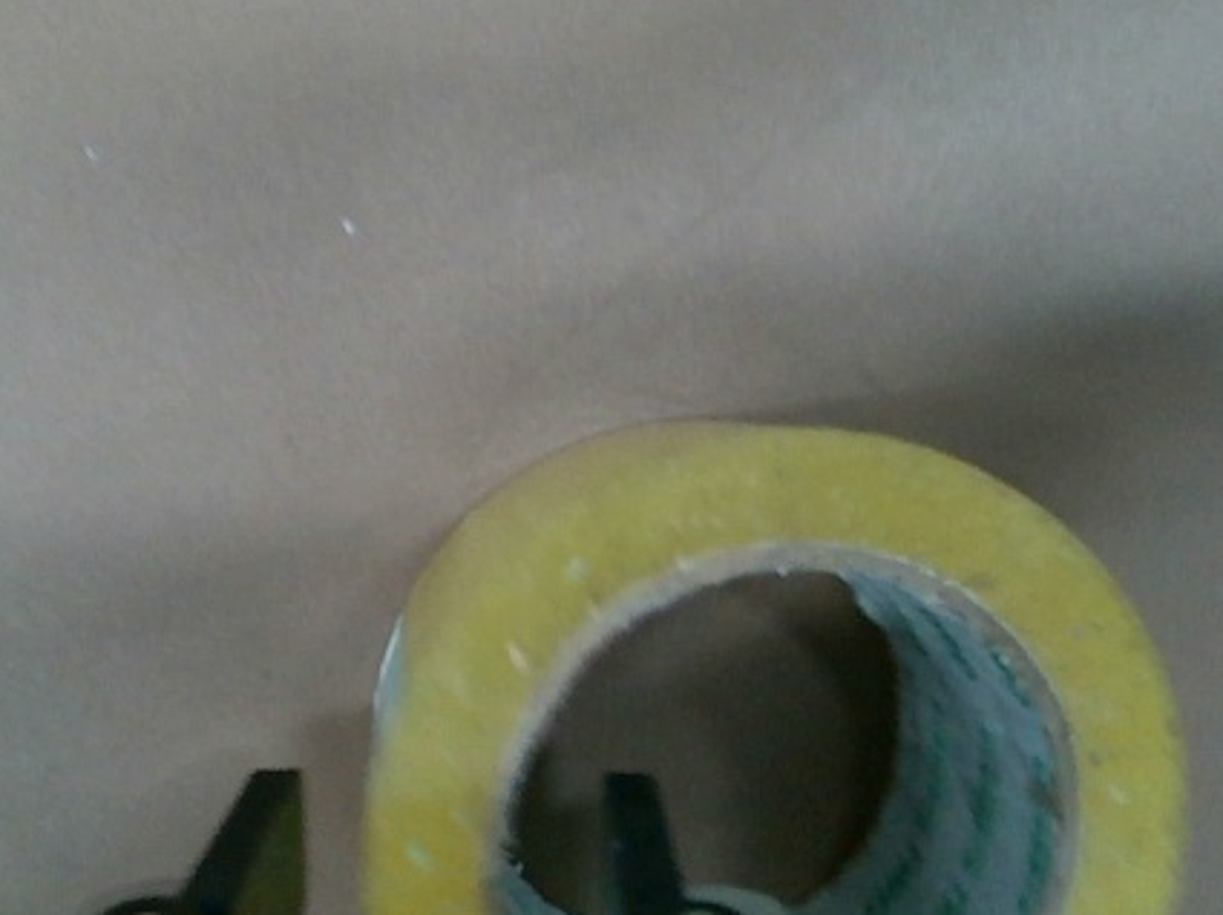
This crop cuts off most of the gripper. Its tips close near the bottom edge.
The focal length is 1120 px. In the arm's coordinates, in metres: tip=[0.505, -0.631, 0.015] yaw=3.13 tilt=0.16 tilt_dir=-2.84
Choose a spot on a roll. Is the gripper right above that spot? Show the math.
Roll: at (769, 746)
Where the gripper would land: (448, 877)
Offset right in the image ≈ 0.058 m
Offset up in the image ≈ 0.010 m
Image right, in the arm's axes = (cos(yaw), sin(yaw)) = (cos(3.13), sin(3.13)) = (-1.000, 0.012)
Image up, in the arm's axes = (-sin(yaw), cos(yaw)) = (-0.012, -1.000)
Move = offset right × image right + offset up × image up = 0.058 × (-1.000, 0.012) + 0.010 × (-0.012, -1.000) = (-0.058, -0.009) m
New position = tip + move = (0.505, -0.631) + (-0.058, -0.009) = (0.447, -0.640) m
Length of the move = √((-0.058)² + (-0.009)²) = 0.059 m
Lined up (within 0.02 m)? 0.059 ≥ 0.02, so no
